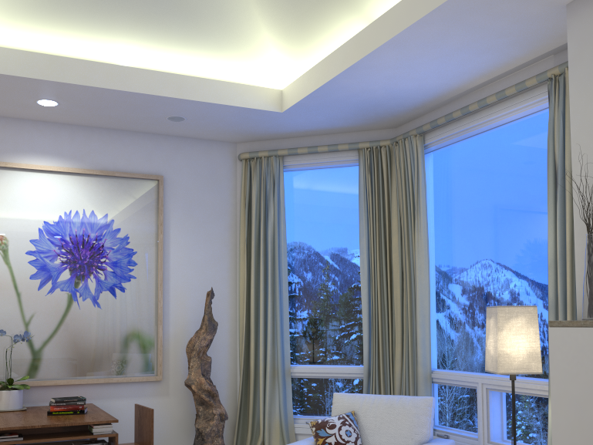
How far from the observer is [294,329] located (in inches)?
197

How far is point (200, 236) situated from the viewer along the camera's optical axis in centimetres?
504

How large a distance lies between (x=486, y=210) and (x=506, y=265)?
0.38 meters

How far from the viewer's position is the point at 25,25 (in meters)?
3.89

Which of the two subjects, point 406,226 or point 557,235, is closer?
point 557,235

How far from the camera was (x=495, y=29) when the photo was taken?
3296 millimetres

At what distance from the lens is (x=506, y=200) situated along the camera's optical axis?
396 centimetres

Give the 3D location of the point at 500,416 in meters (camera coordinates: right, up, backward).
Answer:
(1.15, -1.09, -3.78)

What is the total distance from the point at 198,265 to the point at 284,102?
1364mm

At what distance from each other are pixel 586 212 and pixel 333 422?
1836 millimetres

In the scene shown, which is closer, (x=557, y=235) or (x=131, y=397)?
(x=557, y=235)

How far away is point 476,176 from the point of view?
4206 millimetres

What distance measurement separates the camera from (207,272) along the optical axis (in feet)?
16.5

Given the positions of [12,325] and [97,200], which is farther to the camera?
[97,200]

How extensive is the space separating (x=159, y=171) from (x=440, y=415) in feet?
8.47

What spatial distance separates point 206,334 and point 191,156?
4.34ft

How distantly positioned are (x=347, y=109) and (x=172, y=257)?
163cm

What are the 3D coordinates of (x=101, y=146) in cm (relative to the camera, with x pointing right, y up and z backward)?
(-136, 53, -481)

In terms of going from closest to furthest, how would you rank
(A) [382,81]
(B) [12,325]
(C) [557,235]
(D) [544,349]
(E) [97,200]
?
(C) [557,235], (D) [544,349], (A) [382,81], (B) [12,325], (E) [97,200]

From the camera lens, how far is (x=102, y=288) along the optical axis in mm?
4666

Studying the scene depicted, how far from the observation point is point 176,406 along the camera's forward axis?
188 inches

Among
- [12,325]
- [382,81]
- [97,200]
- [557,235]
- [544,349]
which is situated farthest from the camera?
[97,200]

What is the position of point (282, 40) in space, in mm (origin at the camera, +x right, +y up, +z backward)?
(-85, 1111, -4292)
